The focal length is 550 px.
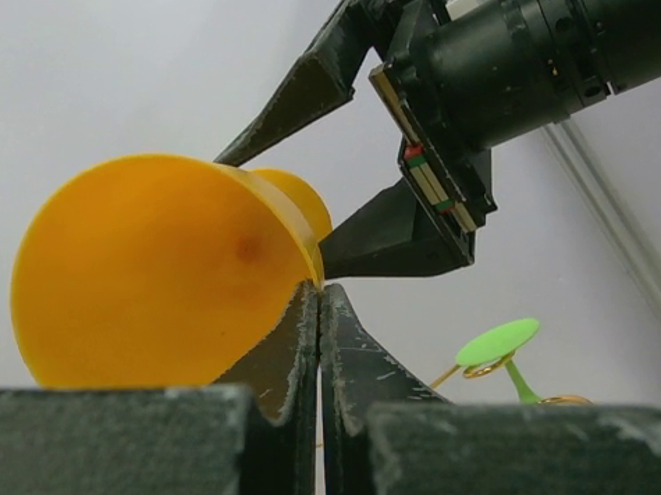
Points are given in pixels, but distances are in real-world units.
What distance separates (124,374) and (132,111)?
0.505 m

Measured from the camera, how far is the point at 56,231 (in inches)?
5.89

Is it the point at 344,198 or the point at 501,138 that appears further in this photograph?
the point at 344,198

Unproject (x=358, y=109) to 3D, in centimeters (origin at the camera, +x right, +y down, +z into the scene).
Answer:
(3.6, -17.8, 69.4)

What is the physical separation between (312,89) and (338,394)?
0.475ft

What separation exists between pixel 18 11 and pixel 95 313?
1.872ft

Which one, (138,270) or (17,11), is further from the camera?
(17,11)

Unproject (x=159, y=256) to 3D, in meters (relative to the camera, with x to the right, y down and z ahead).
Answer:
(-0.057, 0.003, 0.179)

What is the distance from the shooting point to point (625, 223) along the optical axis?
0.741 m

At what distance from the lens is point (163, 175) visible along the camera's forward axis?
15.5 cm

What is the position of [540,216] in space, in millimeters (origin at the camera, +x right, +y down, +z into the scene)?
(285, -43, 742)

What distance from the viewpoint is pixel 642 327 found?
2.491 ft

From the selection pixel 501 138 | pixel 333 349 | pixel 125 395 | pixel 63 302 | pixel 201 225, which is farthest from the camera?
pixel 501 138

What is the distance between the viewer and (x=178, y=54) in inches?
24.77

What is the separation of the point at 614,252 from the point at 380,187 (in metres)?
0.351

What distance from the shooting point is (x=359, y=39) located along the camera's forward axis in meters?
0.227

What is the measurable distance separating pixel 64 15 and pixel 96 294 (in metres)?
0.558

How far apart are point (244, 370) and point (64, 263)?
9.5 cm

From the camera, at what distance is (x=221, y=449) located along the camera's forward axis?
33 mm

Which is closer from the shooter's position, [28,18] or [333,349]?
[333,349]

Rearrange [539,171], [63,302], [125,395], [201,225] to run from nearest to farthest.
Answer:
1. [125,395]
2. [63,302]
3. [201,225]
4. [539,171]

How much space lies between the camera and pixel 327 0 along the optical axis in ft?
2.282

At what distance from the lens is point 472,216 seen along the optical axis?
0.738ft
